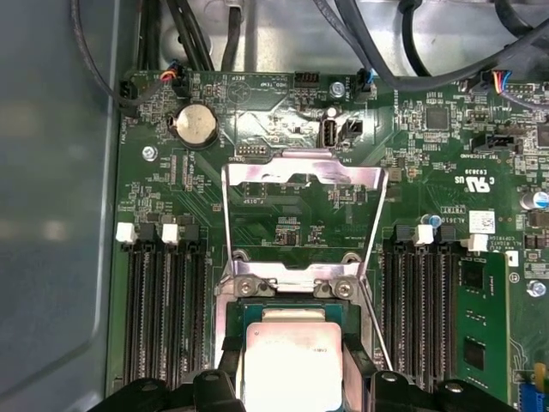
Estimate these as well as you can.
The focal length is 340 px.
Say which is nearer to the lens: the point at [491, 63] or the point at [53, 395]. point at [53, 395]
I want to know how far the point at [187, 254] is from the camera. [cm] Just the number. 16.4
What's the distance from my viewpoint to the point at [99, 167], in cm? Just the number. 15.9
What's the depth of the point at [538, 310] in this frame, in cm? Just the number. 16.7
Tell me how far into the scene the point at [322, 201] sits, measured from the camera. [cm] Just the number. 17.0
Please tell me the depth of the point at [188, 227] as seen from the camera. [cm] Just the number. 15.1
